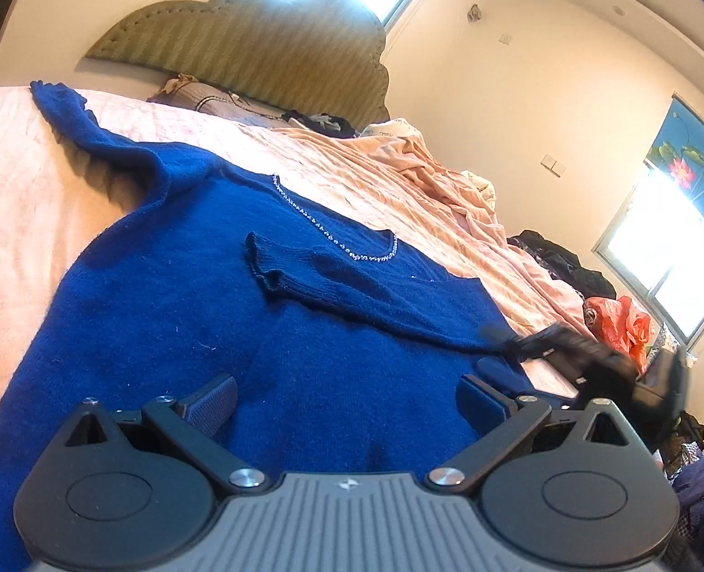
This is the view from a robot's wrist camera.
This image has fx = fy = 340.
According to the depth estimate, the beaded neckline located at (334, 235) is 37 cm from the camera.
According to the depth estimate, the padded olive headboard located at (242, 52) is 119 cm from the camera.
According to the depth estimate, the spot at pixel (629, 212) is 175 cm from the camera.
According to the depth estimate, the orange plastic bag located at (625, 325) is 80 cm from the camera.
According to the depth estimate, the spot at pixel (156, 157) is 19 cm from the camera.
